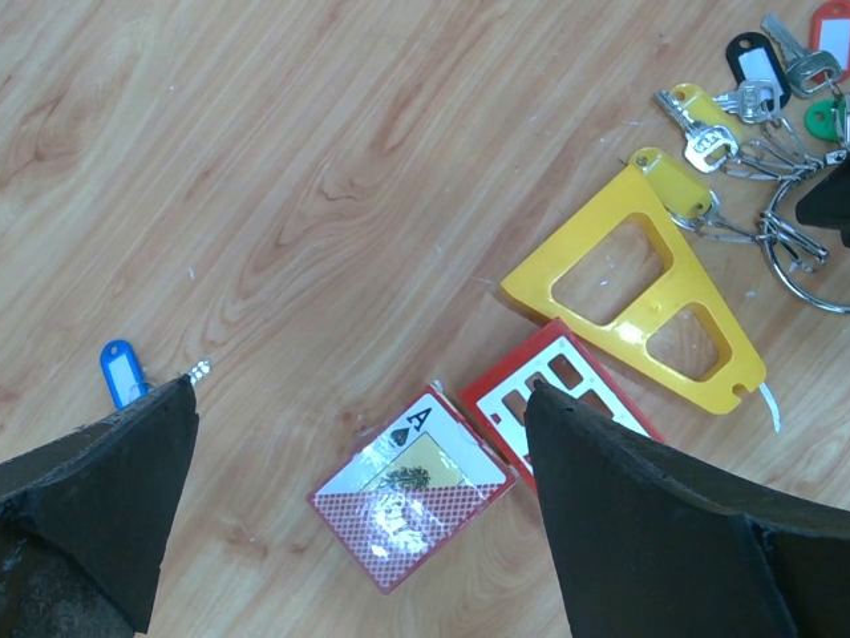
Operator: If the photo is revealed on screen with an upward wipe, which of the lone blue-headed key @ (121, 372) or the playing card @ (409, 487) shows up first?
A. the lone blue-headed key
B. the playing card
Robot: B.
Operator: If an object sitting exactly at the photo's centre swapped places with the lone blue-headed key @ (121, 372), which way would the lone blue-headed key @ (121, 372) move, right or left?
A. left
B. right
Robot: B.
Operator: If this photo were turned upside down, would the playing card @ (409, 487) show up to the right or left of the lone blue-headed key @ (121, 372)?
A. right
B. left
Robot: B.
